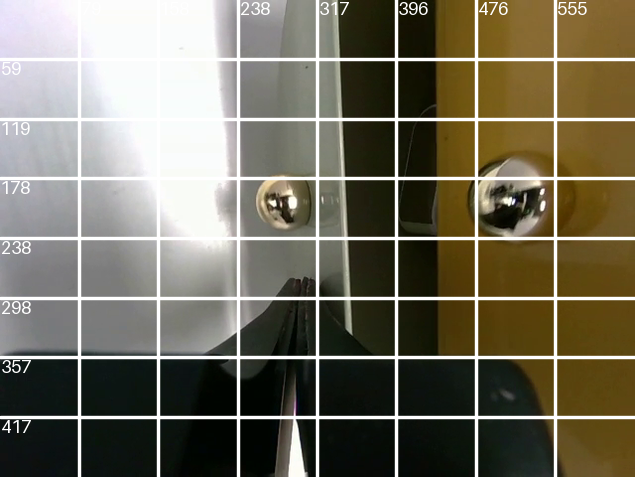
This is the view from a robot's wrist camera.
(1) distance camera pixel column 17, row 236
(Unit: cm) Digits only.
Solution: 17.0
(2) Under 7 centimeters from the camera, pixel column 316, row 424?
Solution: yes
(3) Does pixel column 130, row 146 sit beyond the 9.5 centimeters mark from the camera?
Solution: yes
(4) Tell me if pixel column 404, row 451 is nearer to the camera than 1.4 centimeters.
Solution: no
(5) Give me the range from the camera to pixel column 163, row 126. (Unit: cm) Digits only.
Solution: 18.8
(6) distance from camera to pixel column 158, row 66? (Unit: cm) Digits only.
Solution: 18.4
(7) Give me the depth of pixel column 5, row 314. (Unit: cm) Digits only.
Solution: 17.1
